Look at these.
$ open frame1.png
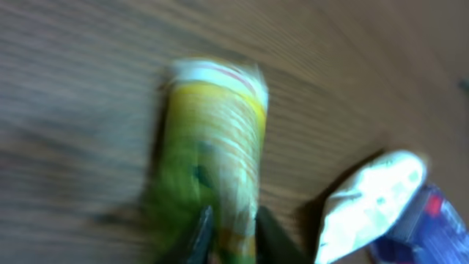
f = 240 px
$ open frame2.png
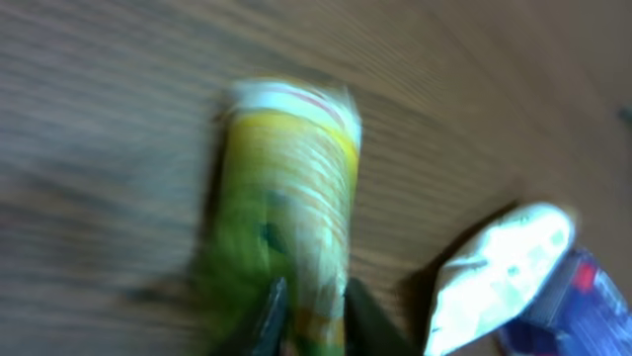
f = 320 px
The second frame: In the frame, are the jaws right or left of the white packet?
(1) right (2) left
2
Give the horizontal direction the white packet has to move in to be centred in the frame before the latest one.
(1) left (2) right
1
